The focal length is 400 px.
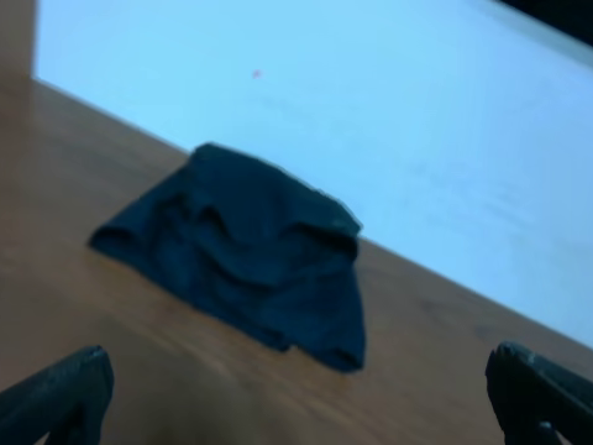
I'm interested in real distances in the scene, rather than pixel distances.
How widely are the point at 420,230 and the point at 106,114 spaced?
1.802ft

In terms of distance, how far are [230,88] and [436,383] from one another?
492mm

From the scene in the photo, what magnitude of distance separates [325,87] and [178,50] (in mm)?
228

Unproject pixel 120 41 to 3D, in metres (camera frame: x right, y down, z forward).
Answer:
(-0.269, -0.276, 0.611)

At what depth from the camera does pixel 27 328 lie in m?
0.33

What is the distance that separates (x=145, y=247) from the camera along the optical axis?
421 millimetres

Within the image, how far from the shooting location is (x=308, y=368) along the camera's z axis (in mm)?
410

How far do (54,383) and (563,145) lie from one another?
0.63 m

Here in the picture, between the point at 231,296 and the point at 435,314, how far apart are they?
0.31 m

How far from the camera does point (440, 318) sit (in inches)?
22.45

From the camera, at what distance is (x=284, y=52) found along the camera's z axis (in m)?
0.57

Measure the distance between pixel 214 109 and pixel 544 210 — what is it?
0.52 m

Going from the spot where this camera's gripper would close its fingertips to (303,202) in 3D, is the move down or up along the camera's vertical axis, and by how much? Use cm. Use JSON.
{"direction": "up", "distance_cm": 6.0}

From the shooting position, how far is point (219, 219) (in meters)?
0.46

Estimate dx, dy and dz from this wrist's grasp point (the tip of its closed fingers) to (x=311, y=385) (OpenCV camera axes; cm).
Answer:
(1.5, 12.7, 30.1)

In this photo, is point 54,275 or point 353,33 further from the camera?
point 353,33

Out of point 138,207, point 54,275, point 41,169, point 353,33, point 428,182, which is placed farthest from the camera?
point 428,182

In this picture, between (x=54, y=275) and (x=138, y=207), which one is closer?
(x=54, y=275)

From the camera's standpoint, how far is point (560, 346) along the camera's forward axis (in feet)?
2.09

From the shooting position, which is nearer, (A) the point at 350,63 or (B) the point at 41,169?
(B) the point at 41,169

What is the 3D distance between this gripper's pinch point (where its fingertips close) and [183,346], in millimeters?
310

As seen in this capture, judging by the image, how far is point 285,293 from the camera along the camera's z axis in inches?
17.52

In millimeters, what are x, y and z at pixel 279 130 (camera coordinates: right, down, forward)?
(-26, -141, 618)

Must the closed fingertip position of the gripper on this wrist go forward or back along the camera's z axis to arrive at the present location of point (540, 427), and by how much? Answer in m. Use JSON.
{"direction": "back", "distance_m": 0.021}

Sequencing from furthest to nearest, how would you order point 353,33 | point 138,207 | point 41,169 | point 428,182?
point 428,182, point 353,33, point 41,169, point 138,207

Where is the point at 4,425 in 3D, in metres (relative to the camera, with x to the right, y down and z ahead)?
(-0.046, 0.032, 0.063)

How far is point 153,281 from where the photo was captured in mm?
419
